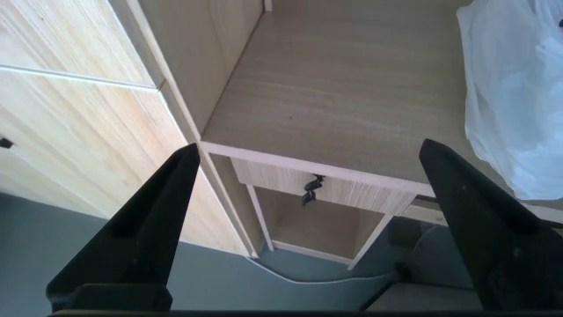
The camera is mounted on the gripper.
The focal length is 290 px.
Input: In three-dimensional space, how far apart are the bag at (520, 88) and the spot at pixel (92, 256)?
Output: The distance is about 13.9 in.
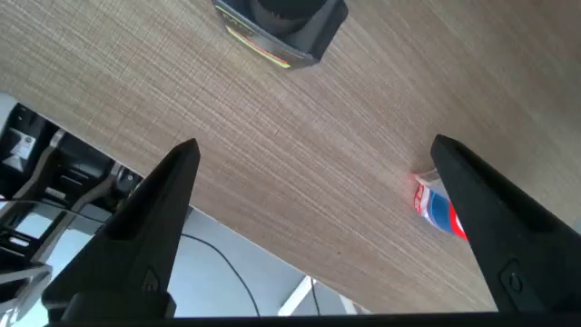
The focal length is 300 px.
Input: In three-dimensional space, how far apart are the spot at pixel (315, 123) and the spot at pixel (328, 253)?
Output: The distance is about 5.2 in.
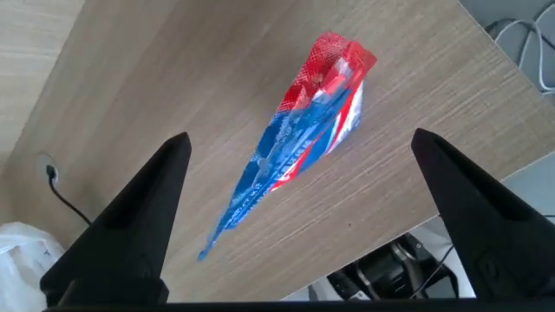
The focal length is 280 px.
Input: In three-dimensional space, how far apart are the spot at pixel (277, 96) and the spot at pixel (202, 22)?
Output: The distance is about 5.2 in.
